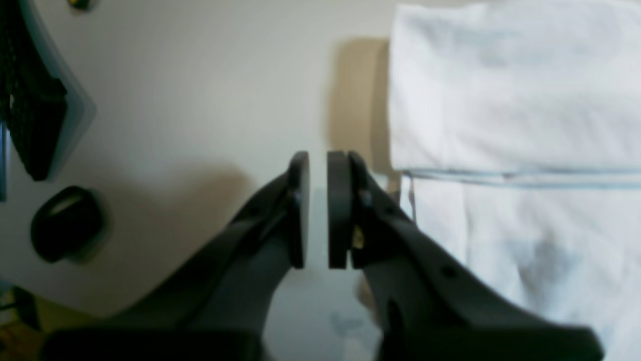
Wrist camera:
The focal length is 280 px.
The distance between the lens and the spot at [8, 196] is 350 mm.
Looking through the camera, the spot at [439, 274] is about 61 mm away.
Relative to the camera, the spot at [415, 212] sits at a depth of 174 mm.
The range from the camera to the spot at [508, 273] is 159 mm.
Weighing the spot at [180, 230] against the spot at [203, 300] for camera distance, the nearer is the spot at [203, 300].
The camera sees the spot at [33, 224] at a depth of 297 mm.
